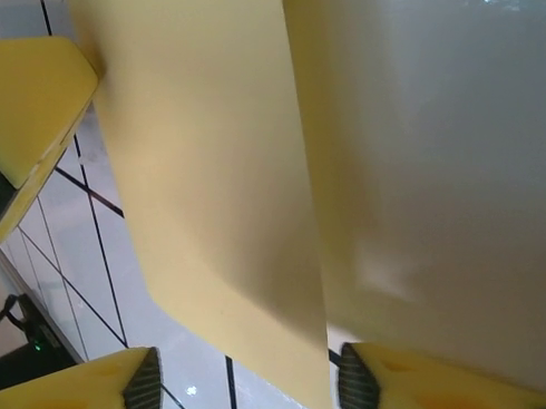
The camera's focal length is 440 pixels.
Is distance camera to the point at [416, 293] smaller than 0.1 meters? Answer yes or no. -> Yes.
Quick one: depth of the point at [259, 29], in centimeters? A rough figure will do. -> The camera is 8 centimeters from the point at [259, 29].
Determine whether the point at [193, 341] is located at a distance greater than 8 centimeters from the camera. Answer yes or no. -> Yes.
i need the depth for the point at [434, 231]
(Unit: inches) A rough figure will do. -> Somewhere near 3 inches.
